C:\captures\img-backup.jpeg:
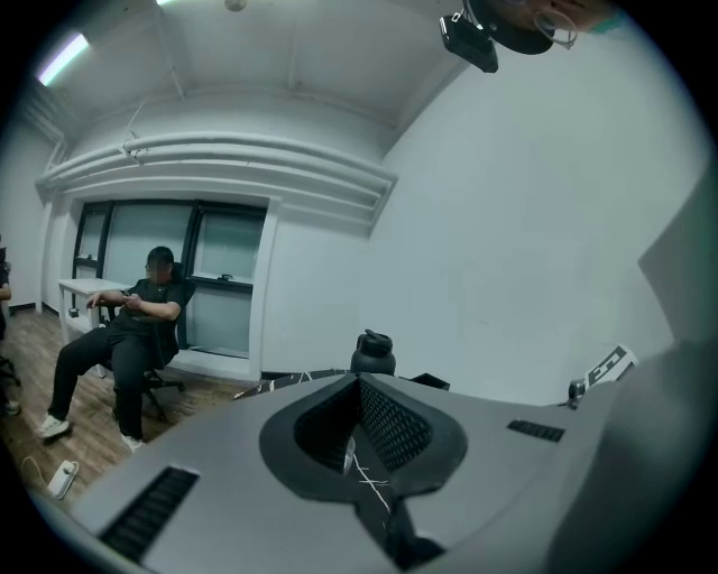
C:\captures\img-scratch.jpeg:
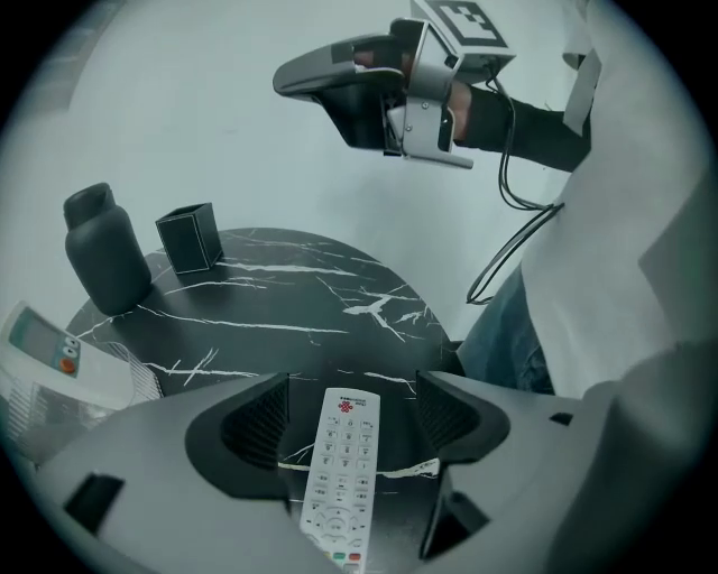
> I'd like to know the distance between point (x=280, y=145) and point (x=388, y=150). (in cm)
40.2
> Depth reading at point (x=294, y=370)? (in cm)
16.9
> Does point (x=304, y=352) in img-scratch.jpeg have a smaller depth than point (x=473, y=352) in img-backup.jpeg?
yes
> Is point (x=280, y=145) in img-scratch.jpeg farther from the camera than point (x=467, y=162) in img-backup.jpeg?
no
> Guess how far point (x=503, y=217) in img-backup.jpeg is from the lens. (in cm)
47.1
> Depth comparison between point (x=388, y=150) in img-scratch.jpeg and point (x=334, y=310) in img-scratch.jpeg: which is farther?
point (x=334, y=310) in img-scratch.jpeg
